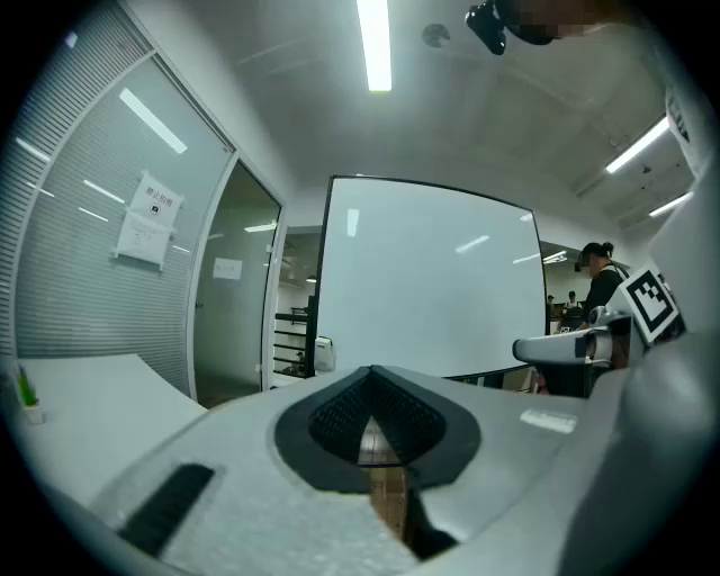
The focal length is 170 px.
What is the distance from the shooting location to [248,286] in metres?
1.589

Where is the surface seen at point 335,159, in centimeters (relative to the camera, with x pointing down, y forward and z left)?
(-181.5, 206.5, 38.5)

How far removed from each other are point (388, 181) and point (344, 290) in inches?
21.42

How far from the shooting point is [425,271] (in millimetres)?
657

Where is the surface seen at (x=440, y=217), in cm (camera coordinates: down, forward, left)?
(-31.0, 69.2, -34.7)

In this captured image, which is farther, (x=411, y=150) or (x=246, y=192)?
(x=411, y=150)

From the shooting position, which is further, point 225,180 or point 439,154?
point 439,154

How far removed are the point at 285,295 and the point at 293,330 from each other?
1622 mm

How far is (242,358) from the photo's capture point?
147.8cm

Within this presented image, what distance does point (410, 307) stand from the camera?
2.091ft

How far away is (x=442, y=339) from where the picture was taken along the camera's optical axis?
620mm

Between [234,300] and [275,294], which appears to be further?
[275,294]

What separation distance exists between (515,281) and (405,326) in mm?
601

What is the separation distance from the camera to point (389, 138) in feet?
5.941

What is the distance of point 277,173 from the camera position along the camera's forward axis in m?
1.733

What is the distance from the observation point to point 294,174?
6.715 feet

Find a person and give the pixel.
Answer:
[597, 276]

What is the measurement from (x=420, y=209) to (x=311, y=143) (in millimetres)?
2169
